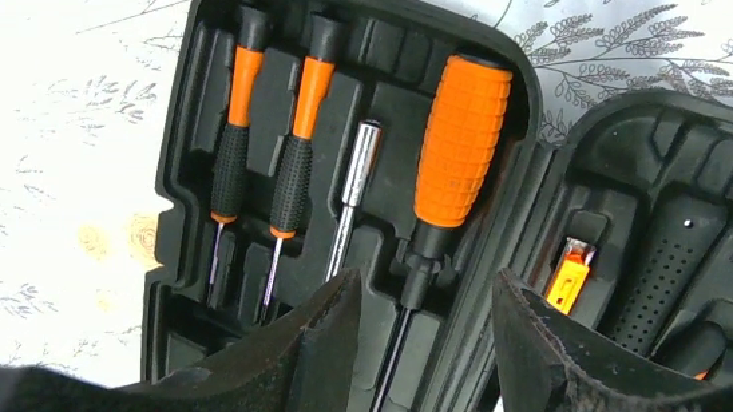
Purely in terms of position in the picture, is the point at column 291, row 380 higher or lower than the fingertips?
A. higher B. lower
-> B.
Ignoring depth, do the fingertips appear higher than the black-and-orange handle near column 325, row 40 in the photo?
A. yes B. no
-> B.
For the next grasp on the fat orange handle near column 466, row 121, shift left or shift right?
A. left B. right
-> B.
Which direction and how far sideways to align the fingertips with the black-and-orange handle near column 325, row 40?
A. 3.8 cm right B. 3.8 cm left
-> B.
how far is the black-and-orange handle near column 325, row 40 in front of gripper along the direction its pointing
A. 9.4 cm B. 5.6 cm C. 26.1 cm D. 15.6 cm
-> A.
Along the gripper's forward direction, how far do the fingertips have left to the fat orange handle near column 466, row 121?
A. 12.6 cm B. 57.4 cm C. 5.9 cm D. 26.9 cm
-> C.
